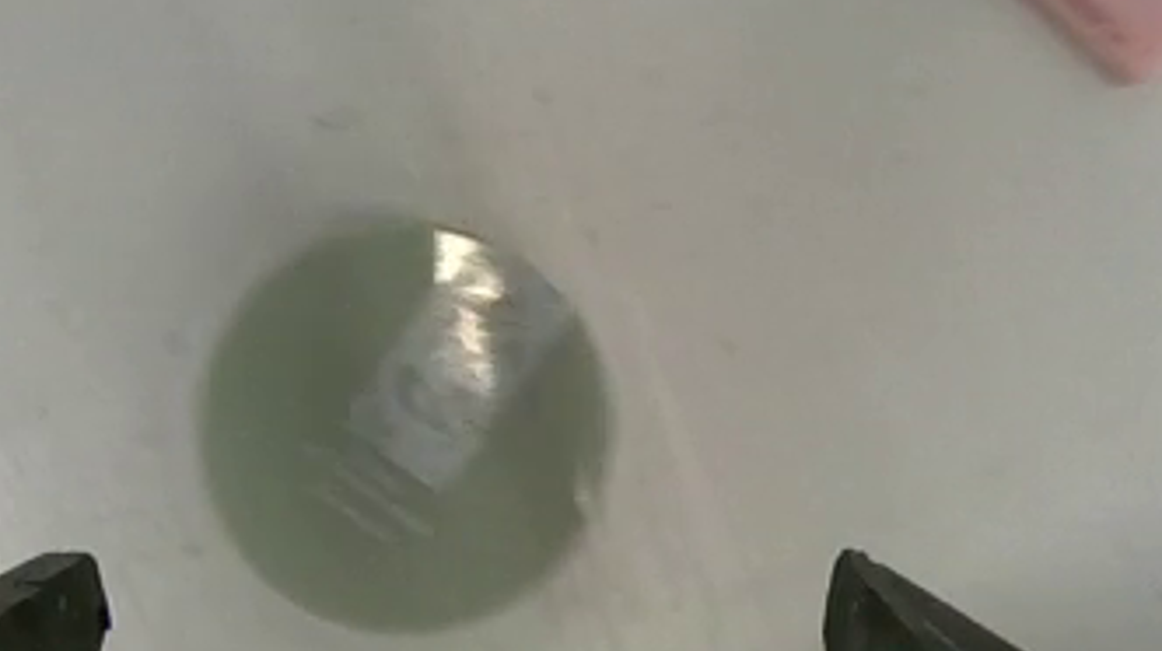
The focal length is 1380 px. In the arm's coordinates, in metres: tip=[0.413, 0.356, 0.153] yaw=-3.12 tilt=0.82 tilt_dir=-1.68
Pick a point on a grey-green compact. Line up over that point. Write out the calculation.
Grey-green compact: pixel (407, 421)
Where the gripper would land: (410, 486)
Gap right in the picture ≈ 0.000 m
Gap up in the picture ≈ 0.012 m
Picture right, in the arm's axes = (cos(yaw), sin(yaw)) = (cos(-3.12), sin(-3.12)) = (-1.000, -0.022)
Picture up, in the arm's axes = (-sin(yaw), cos(yaw)) = (0.022, -1.000)
Move = gap right × picture right + gap up × picture up = 0.000 × (-1.000, -0.022) + 0.012 × (0.022, -1.000) = (0.000, -0.012) m
Target = tip + move = (0.413, 0.356) + (0.000, -0.012) = (0.413, 0.344) m
Length of the move = √(0.000² + (-0.012)²) = 0.012 m
Lined up before moving (within 0.02 m)? 0.012 < 0.02, so yes
